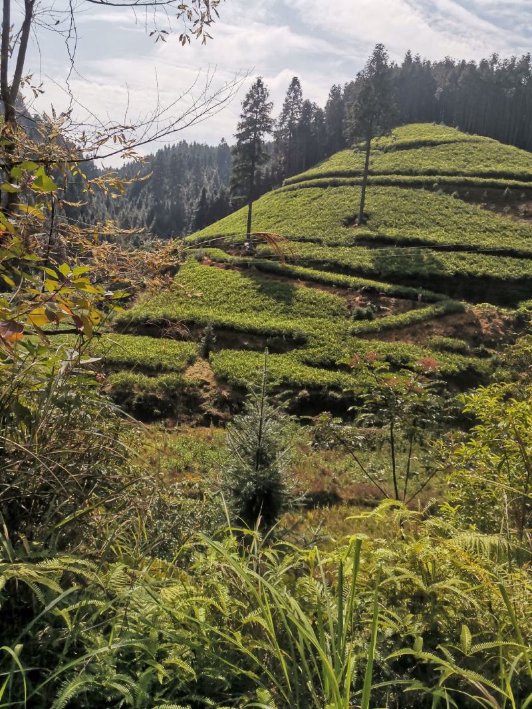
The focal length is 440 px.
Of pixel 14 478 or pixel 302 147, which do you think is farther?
pixel 302 147

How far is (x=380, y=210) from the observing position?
43.2 meters

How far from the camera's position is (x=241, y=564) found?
1592mm

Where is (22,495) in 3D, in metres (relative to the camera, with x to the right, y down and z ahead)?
(-0.87, 0.50, 1.59)

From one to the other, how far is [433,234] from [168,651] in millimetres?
40592

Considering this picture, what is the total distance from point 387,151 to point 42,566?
71.1 meters

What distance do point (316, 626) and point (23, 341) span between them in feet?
5.24

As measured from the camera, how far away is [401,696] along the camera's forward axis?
146cm

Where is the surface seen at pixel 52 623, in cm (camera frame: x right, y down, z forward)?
(-68, 86, 142)

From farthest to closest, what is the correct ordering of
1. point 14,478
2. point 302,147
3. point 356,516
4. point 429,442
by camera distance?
1. point 302,147
2. point 429,442
3. point 356,516
4. point 14,478

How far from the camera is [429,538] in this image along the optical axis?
5.85 feet

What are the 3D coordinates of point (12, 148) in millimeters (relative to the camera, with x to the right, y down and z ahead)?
(-1613, -1311, 2824)

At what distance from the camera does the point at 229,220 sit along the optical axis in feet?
181

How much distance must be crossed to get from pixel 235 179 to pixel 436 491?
33741 mm

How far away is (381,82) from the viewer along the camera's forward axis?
41438 millimetres

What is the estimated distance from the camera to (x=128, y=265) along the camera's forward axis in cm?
259

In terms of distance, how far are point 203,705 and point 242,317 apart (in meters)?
23.7

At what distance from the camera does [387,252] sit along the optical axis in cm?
3425

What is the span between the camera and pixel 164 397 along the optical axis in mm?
17062

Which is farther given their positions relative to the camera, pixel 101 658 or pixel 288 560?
pixel 288 560

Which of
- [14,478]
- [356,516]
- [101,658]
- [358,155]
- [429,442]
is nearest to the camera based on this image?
[101,658]

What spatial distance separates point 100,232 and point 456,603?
2636 millimetres

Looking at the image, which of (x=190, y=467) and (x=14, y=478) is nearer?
(x=14, y=478)
